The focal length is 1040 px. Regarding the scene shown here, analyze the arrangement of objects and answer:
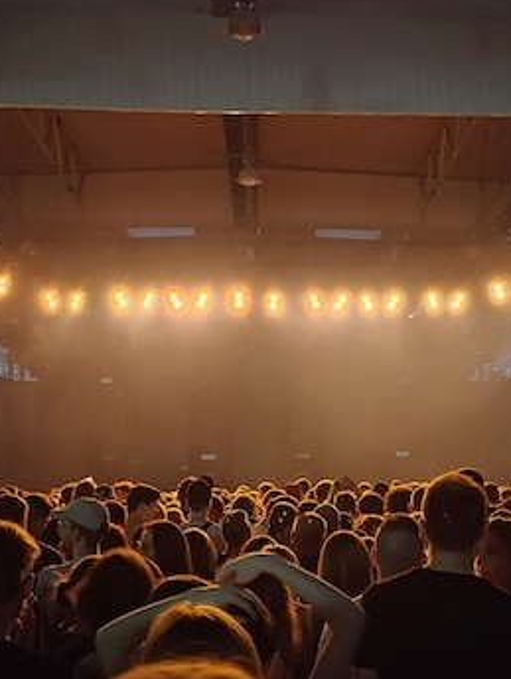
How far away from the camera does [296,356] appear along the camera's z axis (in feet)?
75.6

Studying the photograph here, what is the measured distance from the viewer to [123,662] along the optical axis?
8.42 feet

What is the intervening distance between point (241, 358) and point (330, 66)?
15586mm

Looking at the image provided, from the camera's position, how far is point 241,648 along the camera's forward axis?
1.97 m

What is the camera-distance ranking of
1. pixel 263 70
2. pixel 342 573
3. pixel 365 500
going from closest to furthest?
pixel 342 573
pixel 263 70
pixel 365 500

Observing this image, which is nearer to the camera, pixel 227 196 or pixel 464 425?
pixel 227 196

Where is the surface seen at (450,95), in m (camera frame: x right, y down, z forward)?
(1.46, -1.82, 7.83)

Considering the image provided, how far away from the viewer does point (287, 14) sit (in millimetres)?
7742

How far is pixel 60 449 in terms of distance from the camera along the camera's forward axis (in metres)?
22.3

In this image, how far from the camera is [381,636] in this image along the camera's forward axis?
3.17m

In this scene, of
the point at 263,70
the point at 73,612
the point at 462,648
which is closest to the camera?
the point at 462,648

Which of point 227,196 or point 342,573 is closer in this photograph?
point 342,573

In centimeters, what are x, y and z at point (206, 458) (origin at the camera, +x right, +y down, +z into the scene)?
(-108, 261, 2269)

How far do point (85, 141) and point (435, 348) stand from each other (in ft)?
38.5

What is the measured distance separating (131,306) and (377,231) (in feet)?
21.1

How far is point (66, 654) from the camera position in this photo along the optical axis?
10.9 ft

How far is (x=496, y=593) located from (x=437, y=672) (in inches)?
13.6

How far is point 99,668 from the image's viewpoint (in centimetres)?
302

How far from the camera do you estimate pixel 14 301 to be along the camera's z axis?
2219 cm

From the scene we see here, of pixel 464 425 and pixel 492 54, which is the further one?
pixel 464 425

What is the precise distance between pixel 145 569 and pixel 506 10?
5.77 meters

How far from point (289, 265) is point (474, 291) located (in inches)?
132

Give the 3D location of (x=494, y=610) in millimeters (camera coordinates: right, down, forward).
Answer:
(745, 847, 3159)
